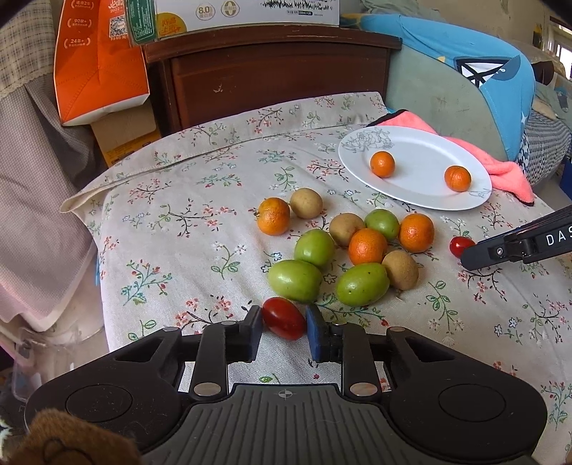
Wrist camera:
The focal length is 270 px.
If the robot exchanged the positions of the red cherry tomato @ <282, 318> and the small orange @ <368, 244>, would the red cherry tomato @ <282, 318> appear on the left or right of the small orange @ <368, 244>?

right

Which image direction, left or right, takes a centred tool toward the white plate @ <424, 155>?

right

Project the centers of the red cherry tomato @ <282, 318> and the small orange @ <368, 244> onto the image's horizontal axis. Which end of the resulting interval, right or left, comes from the red cherry tomato @ <282, 318>?

left

